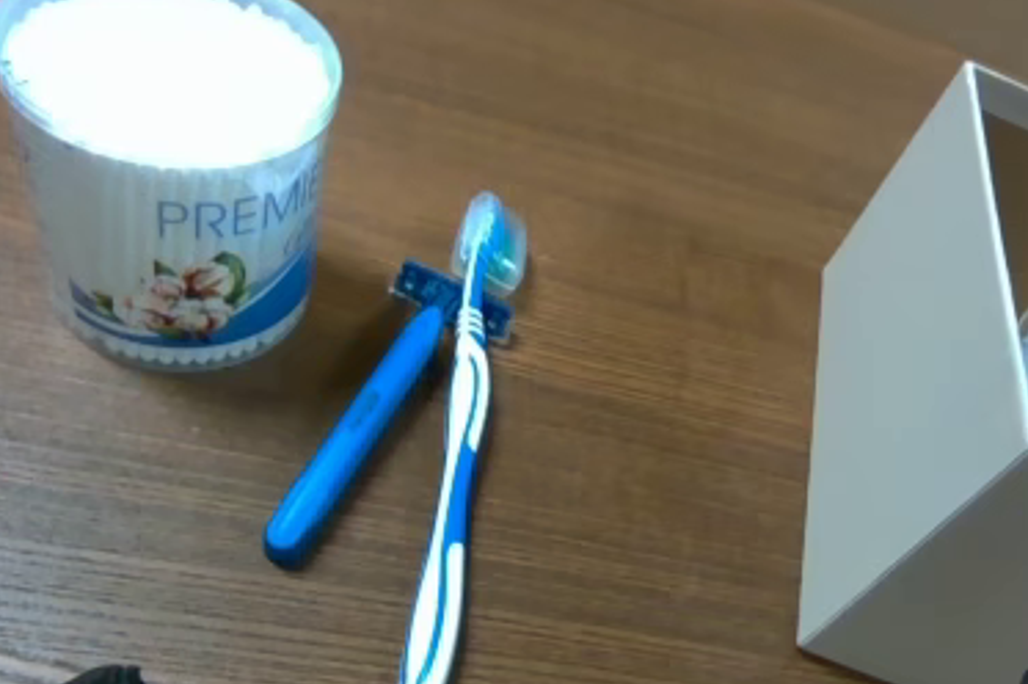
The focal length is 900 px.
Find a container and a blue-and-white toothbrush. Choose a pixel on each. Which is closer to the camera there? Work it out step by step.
Container: pixel (180, 244), depth ≈ 22.1 cm
Blue-and-white toothbrush: pixel (491, 238), depth ≈ 30.7 cm
Depths: 22.1 < 30.7
Closer: container
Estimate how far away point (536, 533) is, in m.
0.26
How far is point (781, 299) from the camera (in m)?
0.36
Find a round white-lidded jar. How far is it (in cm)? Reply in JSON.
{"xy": [169, 73], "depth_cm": 21.9}
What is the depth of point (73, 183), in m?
0.21
